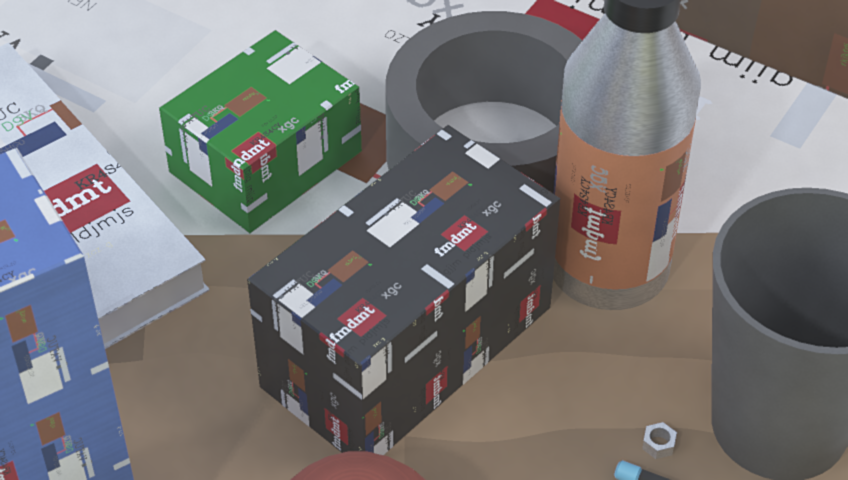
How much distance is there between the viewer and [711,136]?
0.868 metres

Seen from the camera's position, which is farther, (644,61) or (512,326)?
(512,326)

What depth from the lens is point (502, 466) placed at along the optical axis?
0.737 m

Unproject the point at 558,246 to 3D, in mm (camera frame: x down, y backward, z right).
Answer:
(3, -784, 60)

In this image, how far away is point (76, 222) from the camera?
0.797 metres

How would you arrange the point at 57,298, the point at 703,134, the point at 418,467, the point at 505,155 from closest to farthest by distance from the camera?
the point at 57,298 → the point at 418,467 → the point at 505,155 → the point at 703,134

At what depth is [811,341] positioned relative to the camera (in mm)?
750

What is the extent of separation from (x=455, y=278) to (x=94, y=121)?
25.5 cm

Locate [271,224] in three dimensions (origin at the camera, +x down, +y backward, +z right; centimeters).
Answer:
(-0.7, -82.9, -7.2)

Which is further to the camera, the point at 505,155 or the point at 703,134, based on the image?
the point at 703,134

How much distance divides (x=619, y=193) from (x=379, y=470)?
16.4 centimetres

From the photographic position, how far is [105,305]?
0.765 m

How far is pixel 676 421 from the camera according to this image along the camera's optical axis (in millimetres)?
752

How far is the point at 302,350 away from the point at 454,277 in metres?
0.068

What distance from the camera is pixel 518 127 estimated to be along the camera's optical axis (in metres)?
0.872

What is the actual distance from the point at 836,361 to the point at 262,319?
23.1cm

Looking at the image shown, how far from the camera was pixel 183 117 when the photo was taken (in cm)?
81.2

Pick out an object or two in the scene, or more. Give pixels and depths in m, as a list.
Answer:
- bottle (624,154): 0.716 m
- box (262,130): 0.806 m
